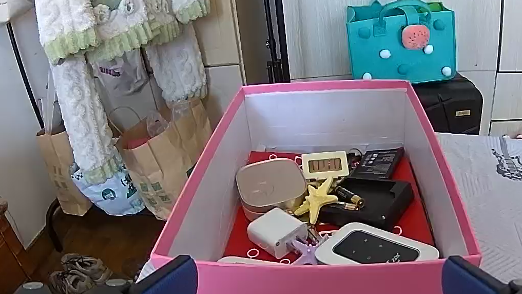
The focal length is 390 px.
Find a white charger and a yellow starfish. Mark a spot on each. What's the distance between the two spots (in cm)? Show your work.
White charger: pixel (277, 232), depth ≈ 36.4 cm
Yellow starfish: pixel (318, 200), depth ≈ 39.3 cm
Offset in the image plane ≈ 4.9 cm
Depth offset = 39.3 − 36.4 = 2.9 cm
Total distance = √(offset in the image plane² + depth offset²) = √(4.9² + 2.9²) = 5.7 cm
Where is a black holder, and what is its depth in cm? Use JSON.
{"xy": [378, 200], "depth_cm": 38.1}
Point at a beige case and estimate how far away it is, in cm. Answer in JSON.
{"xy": [267, 186], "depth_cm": 41.9}
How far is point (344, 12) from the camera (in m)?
1.10
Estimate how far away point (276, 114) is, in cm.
48.8
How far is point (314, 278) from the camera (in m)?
0.22
